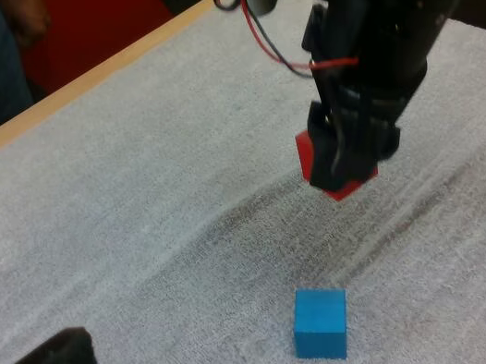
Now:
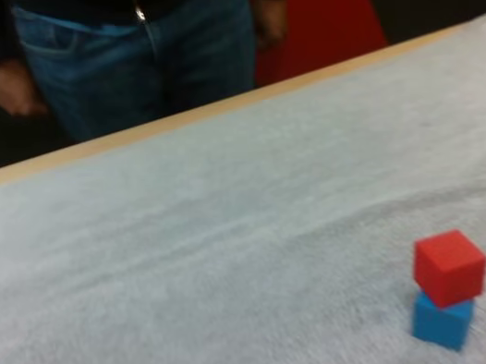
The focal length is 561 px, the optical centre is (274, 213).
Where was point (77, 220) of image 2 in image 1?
out of view
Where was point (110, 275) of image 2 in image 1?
out of view
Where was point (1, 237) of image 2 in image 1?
out of view
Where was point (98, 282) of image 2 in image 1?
out of view
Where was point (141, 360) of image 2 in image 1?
out of view
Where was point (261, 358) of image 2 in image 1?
out of view
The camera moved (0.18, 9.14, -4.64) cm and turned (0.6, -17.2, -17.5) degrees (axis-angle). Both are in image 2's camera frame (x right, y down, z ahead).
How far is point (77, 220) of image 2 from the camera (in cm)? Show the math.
Match in image 1: out of view, so can't triangulate
Depth ~ 58.1 cm
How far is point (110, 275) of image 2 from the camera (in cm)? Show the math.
Match in image 1: out of view, so can't triangulate
Depth ~ 52.0 cm
